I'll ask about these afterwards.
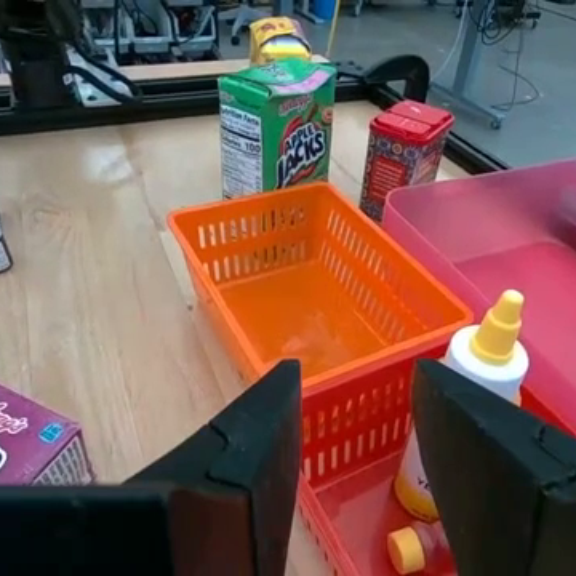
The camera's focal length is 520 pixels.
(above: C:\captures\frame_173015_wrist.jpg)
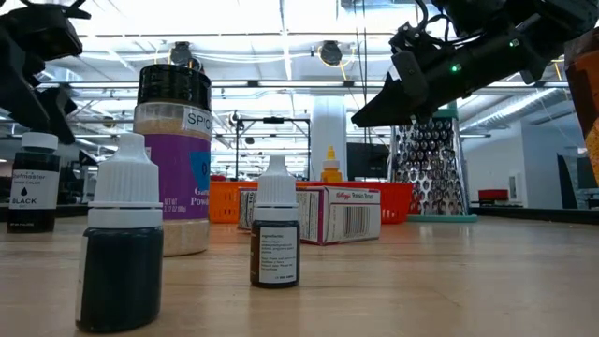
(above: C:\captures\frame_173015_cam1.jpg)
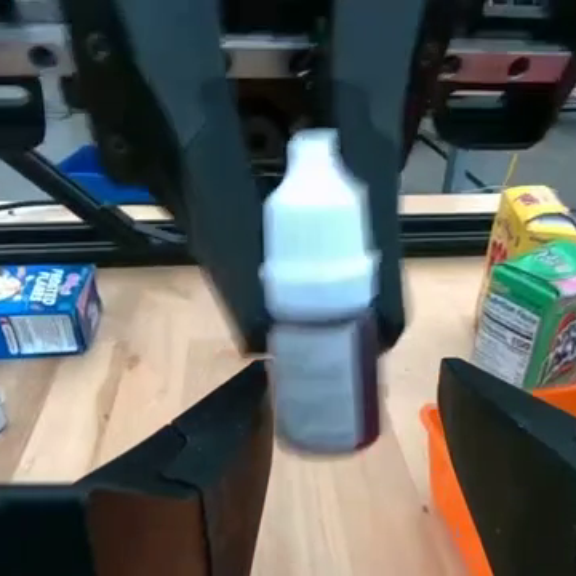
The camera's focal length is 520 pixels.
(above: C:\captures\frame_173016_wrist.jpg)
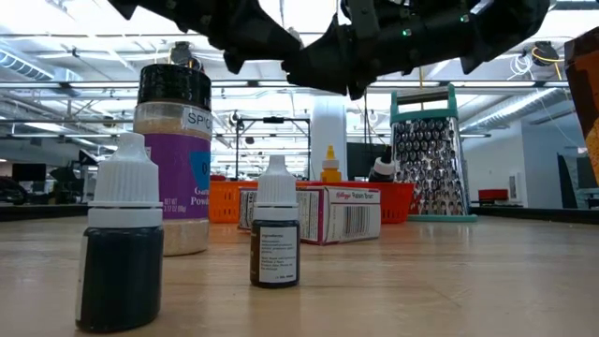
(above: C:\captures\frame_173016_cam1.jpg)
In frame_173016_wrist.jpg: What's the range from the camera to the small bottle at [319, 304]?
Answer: ~7.7 centimetres
